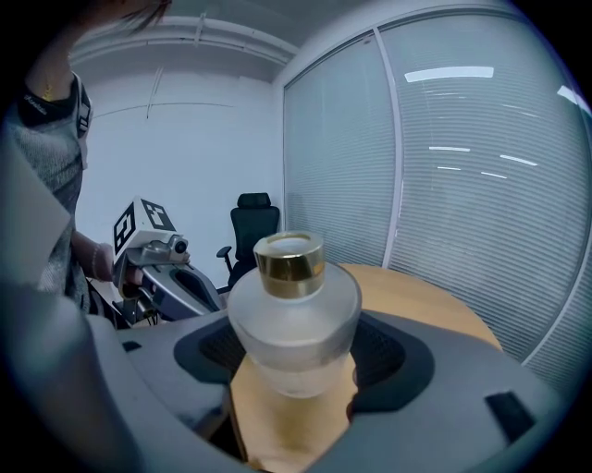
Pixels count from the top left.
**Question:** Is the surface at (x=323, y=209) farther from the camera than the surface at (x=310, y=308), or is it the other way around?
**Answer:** The surface at (x=323, y=209).

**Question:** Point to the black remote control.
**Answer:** I can't spot any black remote control.

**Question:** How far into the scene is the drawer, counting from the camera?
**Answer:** I can't tell, because I don't see any drawer.

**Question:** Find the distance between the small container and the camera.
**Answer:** ~2.4 in.

